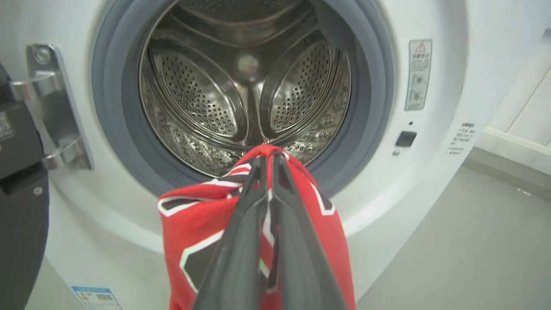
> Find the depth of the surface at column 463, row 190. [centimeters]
about 102.3 centimeters
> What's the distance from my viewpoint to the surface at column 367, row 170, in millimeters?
about 315 millimeters
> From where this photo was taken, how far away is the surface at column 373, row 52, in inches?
about 8.7 inches
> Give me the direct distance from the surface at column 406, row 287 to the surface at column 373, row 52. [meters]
about 0.694 meters
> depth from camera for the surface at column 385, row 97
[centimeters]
about 25.1 centimeters
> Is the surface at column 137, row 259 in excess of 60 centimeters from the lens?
nope
